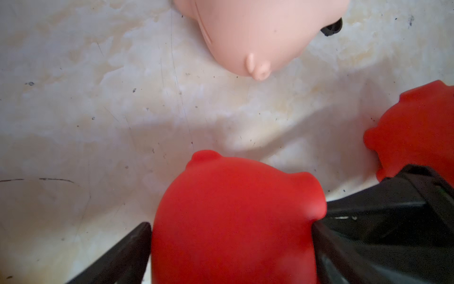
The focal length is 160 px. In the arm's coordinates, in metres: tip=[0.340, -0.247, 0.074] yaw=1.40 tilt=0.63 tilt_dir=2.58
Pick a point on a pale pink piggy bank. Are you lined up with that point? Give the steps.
Pale pink piggy bank: at (257, 33)
Going straight down, the gripper lands at: (229, 230)
Error right in the image ≈ 0.018 m
Error up in the image ≈ 0.116 m
Image right, in the arm's axes = (cos(yaw), sin(yaw)) = (cos(1.40), sin(1.40)) = (0.170, 0.985)
Image up, in the arm's axes = (-sin(yaw), cos(yaw)) = (-0.985, 0.170)
Move = error right × image right + error up × image up = 0.018 × (0.170, 0.985) + 0.116 × (-0.985, 0.170) = (-0.111, 0.037) m
Goal = tip + move = (0.340, -0.247) + (-0.111, 0.037) = (0.229, -0.210) m
Length of the move = √((-0.111)² + 0.037²) = 0.117 m
Lined up (within 0.02 m)? 0.117 ≥ 0.02, so no
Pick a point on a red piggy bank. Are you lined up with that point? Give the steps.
Red piggy bank: at (238, 211)
Going straight down, the gripper lands at: (229, 230)
Error right in the image ≈ -0.001 m
Error up in the image ≈ 0.017 m
Image right, in the arm's axes = (cos(yaw), sin(yaw)) = (cos(1.40), sin(1.40)) = (0.170, 0.985)
Image up, in the arm's axes = (-sin(yaw), cos(yaw)) = (-0.985, 0.170)
Move = error right × image right + error up × image up = -0.001 × (0.170, 0.985) + 0.017 × (-0.985, 0.170) = (-0.017, 0.002) m
Goal = tip + move = (0.340, -0.247) + (-0.017, 0.002) = (0.323, -0.245) m
Length of the move = √((-0.017)² + 0.002²) = 0.017 m
Lined up (within 0.02 m)? 0.017 < 0.02, so yes
